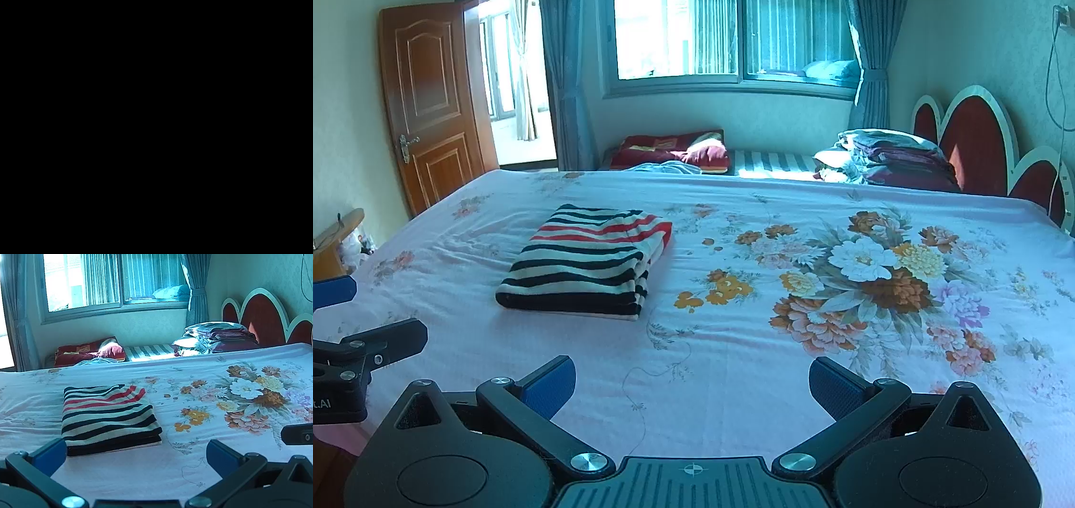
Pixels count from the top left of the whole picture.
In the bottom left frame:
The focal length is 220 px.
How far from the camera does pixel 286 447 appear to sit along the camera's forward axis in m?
0.421

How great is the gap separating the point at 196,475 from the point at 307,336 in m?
1.434

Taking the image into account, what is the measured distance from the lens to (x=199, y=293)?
2228mm

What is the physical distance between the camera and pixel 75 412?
0.501 metres

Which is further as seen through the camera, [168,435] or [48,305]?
[48,305]

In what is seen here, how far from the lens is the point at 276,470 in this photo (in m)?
0.080

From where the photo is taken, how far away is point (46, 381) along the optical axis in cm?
77.4

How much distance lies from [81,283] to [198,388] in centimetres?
200.2

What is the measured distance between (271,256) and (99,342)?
1872mm

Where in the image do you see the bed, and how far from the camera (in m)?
(200, 477), 0.371 m

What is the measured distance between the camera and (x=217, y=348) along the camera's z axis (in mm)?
1436

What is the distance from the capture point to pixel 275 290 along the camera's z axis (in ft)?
5.104

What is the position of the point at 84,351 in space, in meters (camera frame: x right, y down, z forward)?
(-0.683, -0.286, 1.963)

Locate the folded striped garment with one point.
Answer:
(109, 419)

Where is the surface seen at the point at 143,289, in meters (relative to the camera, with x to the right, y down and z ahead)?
(-0.134, -1.030, 2.285)

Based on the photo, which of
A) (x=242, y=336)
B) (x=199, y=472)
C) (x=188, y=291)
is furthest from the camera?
(x=188, y=291)

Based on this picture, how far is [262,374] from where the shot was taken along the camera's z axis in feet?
2.659

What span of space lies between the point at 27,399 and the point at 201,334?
1365 mm

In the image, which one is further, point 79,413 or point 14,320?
point 14,320
